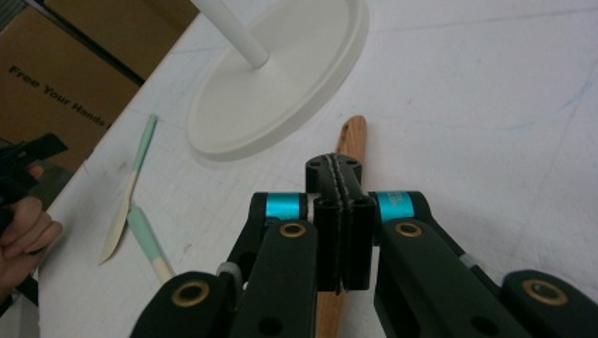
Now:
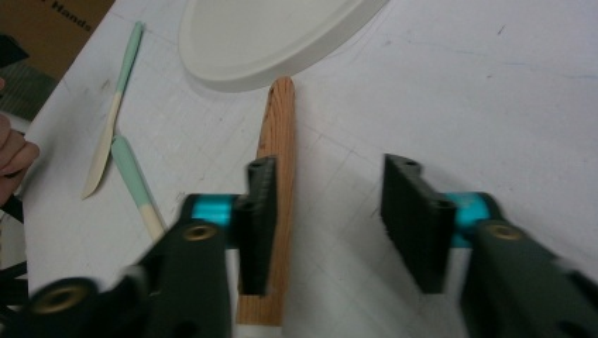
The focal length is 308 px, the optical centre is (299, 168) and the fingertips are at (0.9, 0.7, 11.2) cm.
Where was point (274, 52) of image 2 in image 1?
[261, 128]
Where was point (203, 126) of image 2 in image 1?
[207, 189]
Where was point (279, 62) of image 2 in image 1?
[265, 134]
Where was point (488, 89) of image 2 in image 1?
[405, 140]
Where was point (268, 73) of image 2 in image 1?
[257, 144]
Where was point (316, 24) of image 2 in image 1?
[290, 105]
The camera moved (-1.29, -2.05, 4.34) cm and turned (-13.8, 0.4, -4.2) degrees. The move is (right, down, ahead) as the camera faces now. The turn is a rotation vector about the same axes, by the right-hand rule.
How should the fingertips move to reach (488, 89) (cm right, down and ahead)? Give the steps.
Match in image 1: (405, 140)
Lens distortion: small
Corrected for the turn = (405, 140) rotated by (13.8, -0.4, 4.2) degrees = (412, 71)
Disparity in x = 412 - 488 = -76 px
Pixels from centre = 412 - 299 = 113 px
Depth = (focal length * move right - pixels from centre * move ahead) / disparity = (308 * (-1.29) - 113 * 4.34) / (-76) = (-397.32 - 490.42) / (-76) = -887.74 / (-76) = 11.7 cm
Right of the camera = (x - centre x) * depth / focal length = (488 - 299) * 11.7 / 308 = 7.2 cm
Down from the camera = (y - centre y) * depth / focal length = (89 - 168) * 11.7 / 308 = -3.0 cm
From the fingertips = (right, down, depth) - fingertips = (7.2, -3.0, 11.7) - (0.9, 0.7, 11.2) = (6.3, -3.7, 0.5) cm
Is that point where the fingertips would close? no
